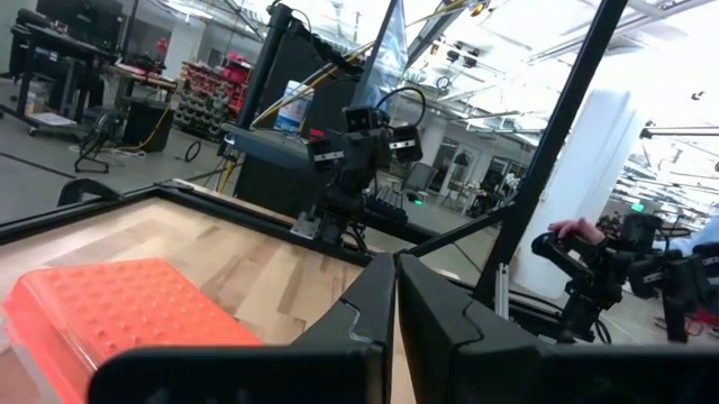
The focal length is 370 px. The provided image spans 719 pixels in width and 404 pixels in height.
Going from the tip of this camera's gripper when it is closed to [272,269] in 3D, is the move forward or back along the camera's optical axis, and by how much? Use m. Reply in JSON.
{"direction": "forward", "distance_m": 0.494}

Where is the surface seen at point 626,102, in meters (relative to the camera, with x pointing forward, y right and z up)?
(3.506, 2.570, 1.004)

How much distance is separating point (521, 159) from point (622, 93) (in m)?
1.57

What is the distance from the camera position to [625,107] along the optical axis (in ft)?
11.51

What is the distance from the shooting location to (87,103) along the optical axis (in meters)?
3.58

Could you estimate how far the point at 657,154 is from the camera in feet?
14.25

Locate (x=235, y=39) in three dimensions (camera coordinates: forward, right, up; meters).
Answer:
(4.828, -1.697, 2.216)

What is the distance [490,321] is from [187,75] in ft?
18.47

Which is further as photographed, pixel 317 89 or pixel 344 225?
pixel 317 89

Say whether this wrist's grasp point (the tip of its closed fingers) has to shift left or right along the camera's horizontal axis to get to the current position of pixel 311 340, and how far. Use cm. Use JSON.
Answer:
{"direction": "left", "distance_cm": 1.8}

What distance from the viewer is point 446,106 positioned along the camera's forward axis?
5.13 m

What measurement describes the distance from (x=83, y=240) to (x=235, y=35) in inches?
200.43

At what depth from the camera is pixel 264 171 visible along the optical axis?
1184 mm

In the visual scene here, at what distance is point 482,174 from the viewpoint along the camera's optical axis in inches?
198.64

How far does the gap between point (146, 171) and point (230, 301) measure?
351.9 cm

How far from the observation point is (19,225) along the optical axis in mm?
441

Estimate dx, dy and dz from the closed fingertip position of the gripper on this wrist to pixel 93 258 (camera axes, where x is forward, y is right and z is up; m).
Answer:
(0.341, -0.346, -0.047)

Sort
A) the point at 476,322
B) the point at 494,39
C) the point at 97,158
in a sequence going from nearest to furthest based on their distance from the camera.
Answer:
1. the point at 476,322
2. the point at 97,158
3. the point at 494,39

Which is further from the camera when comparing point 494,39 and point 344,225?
point 494,39

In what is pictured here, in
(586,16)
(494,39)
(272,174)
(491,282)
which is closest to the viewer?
(491,282)

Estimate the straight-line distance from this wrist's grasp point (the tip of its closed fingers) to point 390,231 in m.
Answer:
0.94

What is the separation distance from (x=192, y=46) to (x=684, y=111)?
5.93 m

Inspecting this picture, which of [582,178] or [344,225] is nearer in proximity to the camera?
[344,225]

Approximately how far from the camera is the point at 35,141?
10.210ft

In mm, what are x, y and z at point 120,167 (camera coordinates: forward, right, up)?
(3272, -2192, 344)

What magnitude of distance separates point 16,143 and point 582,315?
158.58 inches

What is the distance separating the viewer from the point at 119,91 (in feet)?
12.19
